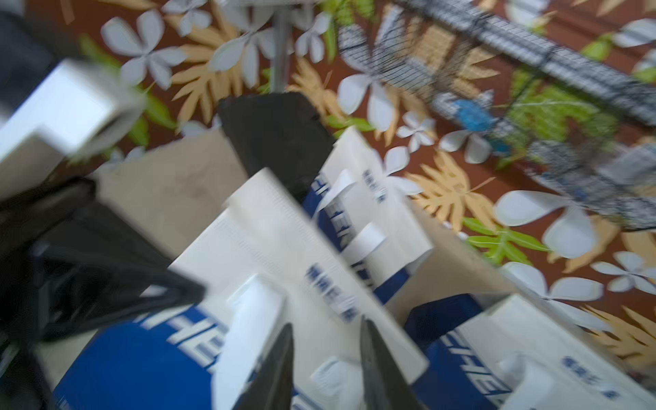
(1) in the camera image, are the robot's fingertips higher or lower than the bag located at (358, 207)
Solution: Lower
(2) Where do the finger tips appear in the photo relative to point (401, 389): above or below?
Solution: Above
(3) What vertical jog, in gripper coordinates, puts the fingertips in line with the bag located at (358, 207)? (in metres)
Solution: 0.055 metres down
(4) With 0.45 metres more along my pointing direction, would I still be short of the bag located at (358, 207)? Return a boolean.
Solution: False
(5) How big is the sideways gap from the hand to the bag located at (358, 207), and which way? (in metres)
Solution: 0.042 metres right
